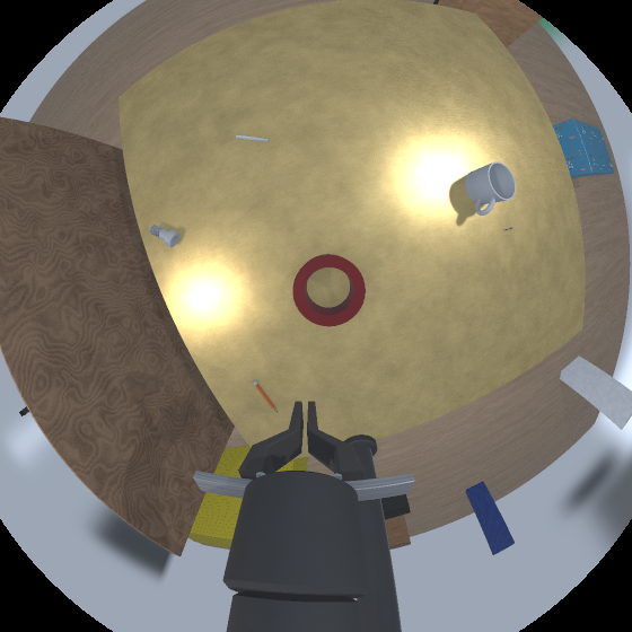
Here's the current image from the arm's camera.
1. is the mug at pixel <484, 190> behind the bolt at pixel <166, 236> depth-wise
No.
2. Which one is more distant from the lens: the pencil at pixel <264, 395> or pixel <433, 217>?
The pencil at pixel <264, 395>.
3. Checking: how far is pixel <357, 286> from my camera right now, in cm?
~35.6cm.
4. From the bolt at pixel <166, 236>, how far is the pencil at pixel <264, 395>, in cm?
~37.4cm.
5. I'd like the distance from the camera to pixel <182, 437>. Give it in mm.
~515mm.
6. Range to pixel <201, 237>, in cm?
~38.3cm.
